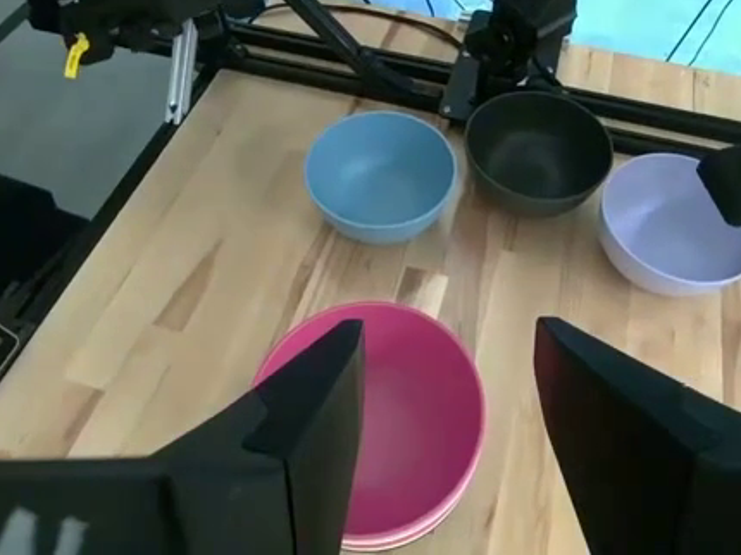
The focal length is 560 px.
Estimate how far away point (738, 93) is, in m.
0.713
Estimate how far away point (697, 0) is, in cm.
236.4
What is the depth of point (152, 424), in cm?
47.6
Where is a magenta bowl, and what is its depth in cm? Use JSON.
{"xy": [421, 388], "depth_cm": 38.9}
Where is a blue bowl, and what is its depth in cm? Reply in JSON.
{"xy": [379, 161], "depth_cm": 60.4}
